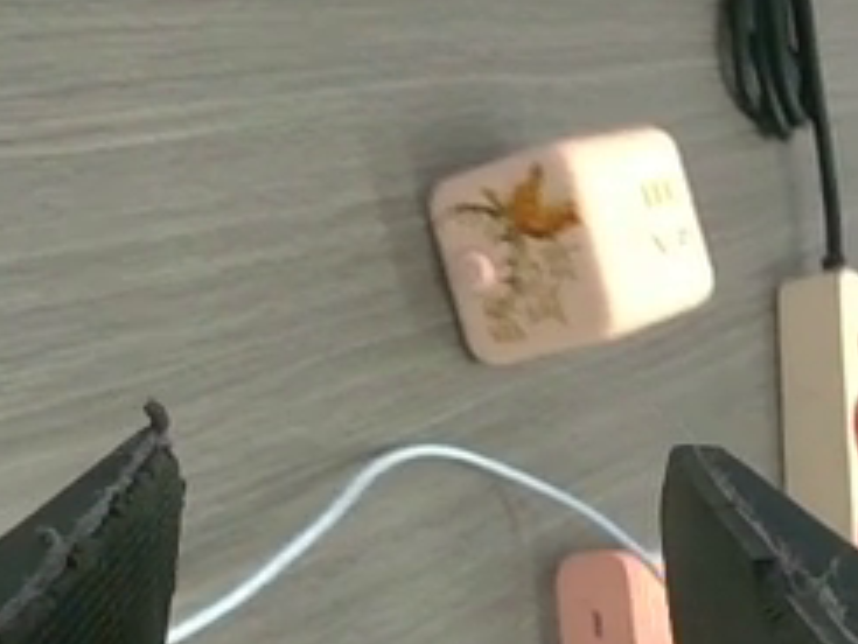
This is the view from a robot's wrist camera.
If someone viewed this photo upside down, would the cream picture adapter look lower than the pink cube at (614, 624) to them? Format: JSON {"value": "yes"}
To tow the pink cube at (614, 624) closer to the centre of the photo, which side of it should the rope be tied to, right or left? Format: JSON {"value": "left"}
